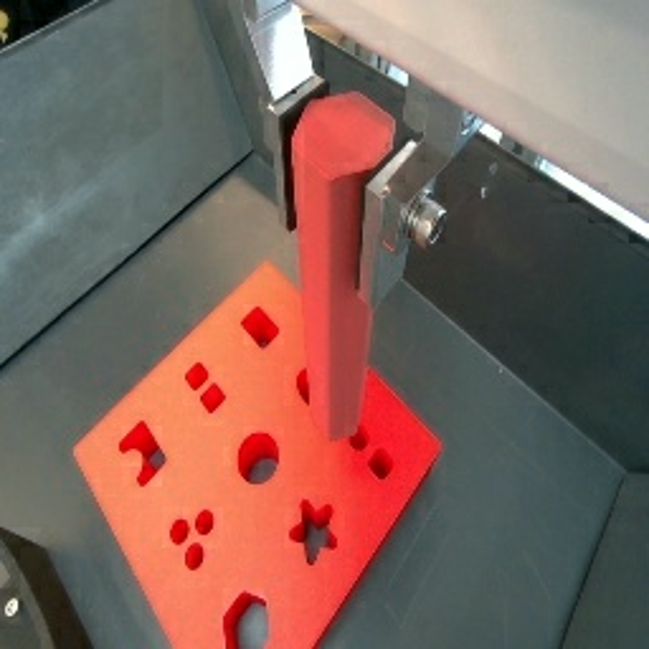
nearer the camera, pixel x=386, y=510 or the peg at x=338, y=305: the peg at x=338, y=305
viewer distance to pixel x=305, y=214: 13.0 cm
